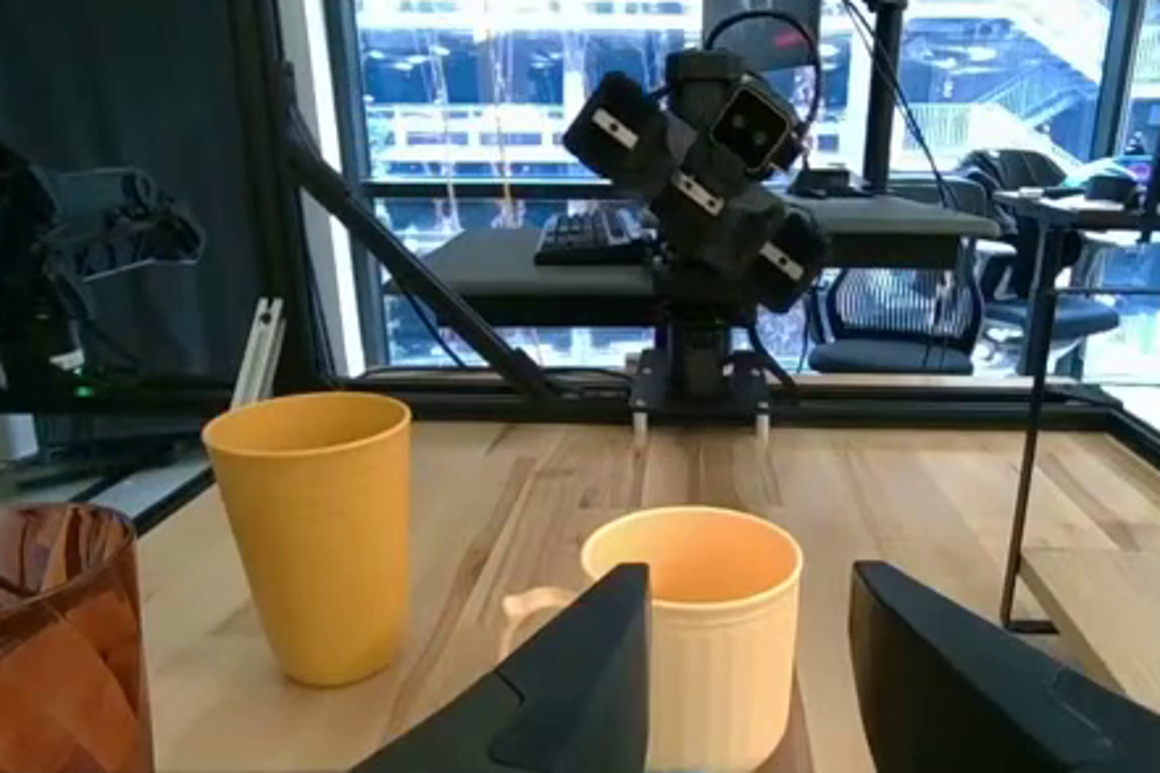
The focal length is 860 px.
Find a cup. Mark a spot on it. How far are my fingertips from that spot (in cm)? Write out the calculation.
Where the fingertips would meet: at (762, 597), depth ≈ 10.9 cm
Cup: at (327, 490), depth ≈ 35.1 cm
Forward = object depth - fingertip depth = 35.1 - 10.9 = 24.2 cm
Right of the fingertips ≈ -15.5 cm
Down from the fingertips ≈ -0.3 cm
Distance = sqrt(forward^2 + right^2 + down^2) = sqrt(24.2^2 + (-15.5)^2 + (-0.3)^2) = 28.7 cm
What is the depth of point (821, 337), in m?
3.044
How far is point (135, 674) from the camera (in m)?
0.292
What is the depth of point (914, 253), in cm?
112.0
